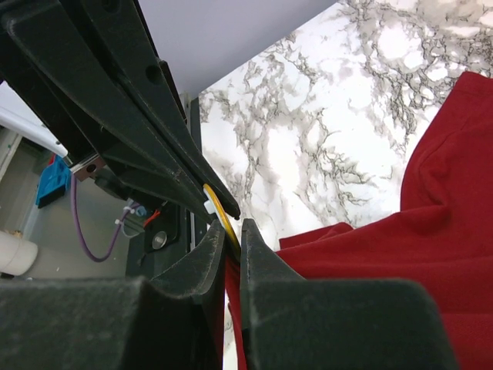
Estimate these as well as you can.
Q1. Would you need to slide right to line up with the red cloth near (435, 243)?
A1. Yes.

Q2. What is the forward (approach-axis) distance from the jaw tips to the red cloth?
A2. 2.1 inches.

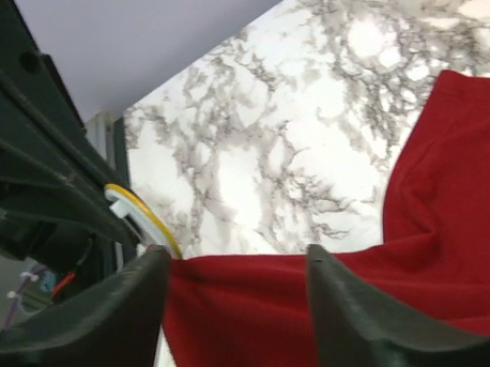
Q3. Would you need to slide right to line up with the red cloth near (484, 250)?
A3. Yes.

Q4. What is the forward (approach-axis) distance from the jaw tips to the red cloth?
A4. 3.2 inches.

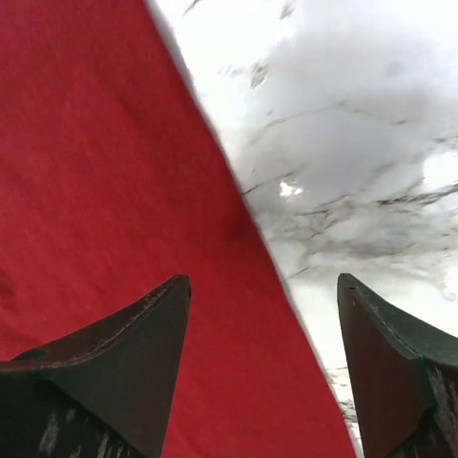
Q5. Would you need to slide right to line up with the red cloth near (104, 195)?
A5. No.

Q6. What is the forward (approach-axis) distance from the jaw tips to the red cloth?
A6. 1.4 inches.

